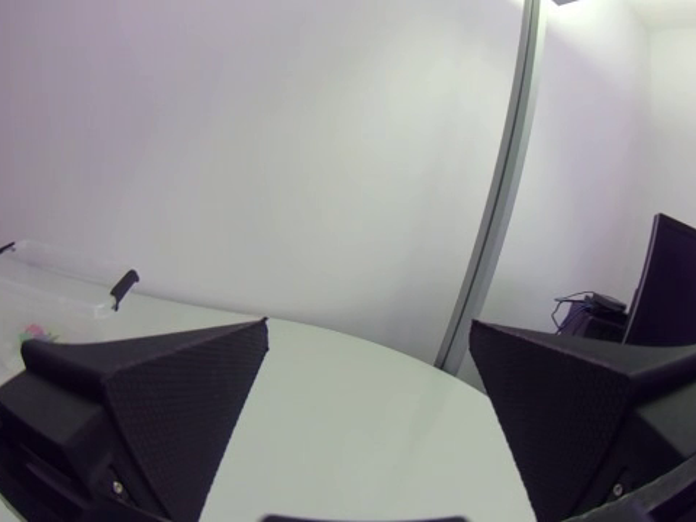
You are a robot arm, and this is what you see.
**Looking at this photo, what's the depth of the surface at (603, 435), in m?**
Looks like 0.039 meters.

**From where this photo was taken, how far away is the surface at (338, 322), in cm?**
It's 93.7 centimeters away.

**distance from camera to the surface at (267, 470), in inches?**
About 14.8 inches from the camera.

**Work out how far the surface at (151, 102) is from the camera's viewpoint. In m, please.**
0.621 meters.

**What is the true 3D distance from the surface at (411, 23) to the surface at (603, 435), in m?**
Roughly 0.976 meters.

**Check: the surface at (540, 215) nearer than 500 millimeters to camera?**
No

